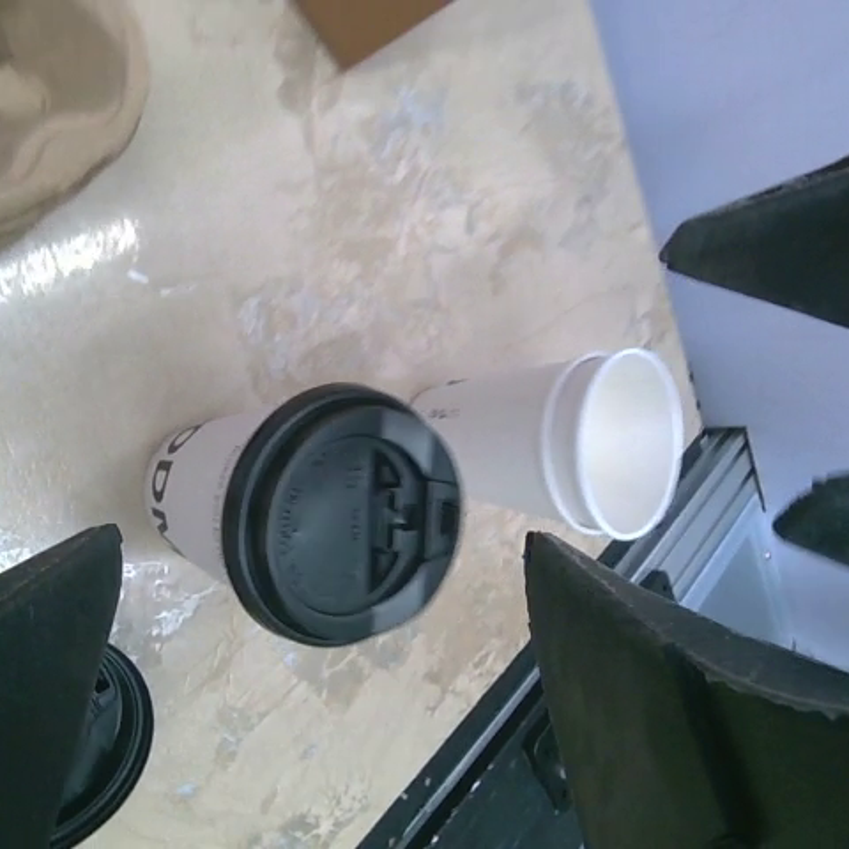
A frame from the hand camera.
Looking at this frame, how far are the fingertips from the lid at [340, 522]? 7.5 cm
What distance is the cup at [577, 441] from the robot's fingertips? 18.3 cm
